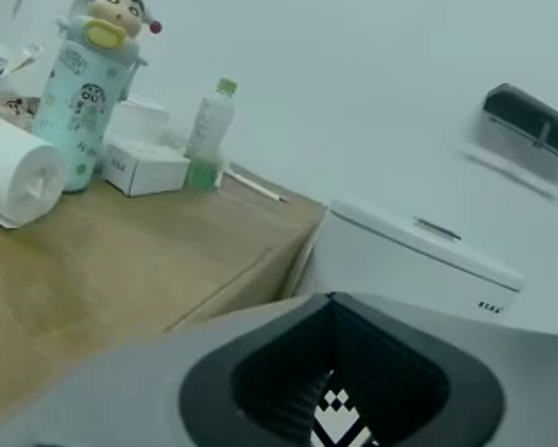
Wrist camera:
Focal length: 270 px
1. Depth reading at the point at <495, 39>?
[A] 44.7 cm
[B] 151.6 cm
[C] 82.3 cm
[A] 44.7 cm
2. Would the point at <357, 251> be farther from the viewpoint than the point at <338, 82>?
[A] No
[B] Yes
[A] No
3. Distance between the point at <458, 0> and the point at <338, 82> please
[A] 176.6 cm
[B] 42.6 cm
[C] 68.4 cm
[D] 109.9 cm
[B] 42.6 cm
4. Quick one: depth of the point at <458, 0>?
[A] 45.3 cm
[B] 78.8 cm
[C] 137.1 cm
[D] 238.3 cm
[A] 45.3 cm
5. Work out how far the point at <368, 172> is from the camera's viewpoint.
[A] 9.6 cm
[B] 18.0 cm
[C] 33.6 cm
[D] 62.6 cm
[D] 62.6 cm
6. Which is at less depth: the point at <179, 52> or the point at <294, 41>?
[A] the point at <179, 52>
[B] the point at <294, 41>
[B] the point at <294, 41>
